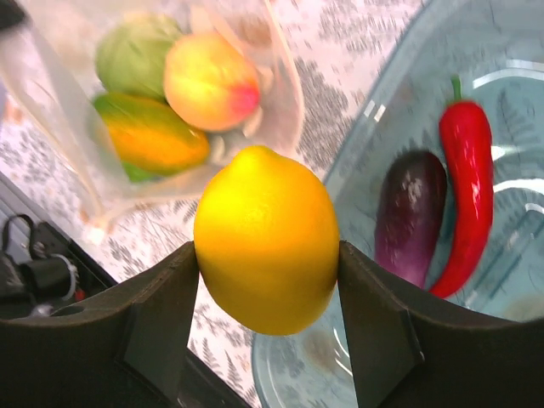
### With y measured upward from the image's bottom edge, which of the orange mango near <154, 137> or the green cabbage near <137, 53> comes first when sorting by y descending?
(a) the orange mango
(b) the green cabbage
b

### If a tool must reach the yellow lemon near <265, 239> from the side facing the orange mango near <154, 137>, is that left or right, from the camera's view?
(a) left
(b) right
a

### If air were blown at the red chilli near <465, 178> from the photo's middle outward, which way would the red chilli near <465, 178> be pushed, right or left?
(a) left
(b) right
b

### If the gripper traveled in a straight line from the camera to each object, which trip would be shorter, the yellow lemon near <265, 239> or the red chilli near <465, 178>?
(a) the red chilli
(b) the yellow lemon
b

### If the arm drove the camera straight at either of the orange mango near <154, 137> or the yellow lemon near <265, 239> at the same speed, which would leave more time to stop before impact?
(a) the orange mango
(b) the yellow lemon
a

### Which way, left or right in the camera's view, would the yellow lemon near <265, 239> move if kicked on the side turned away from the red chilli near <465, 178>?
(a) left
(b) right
b

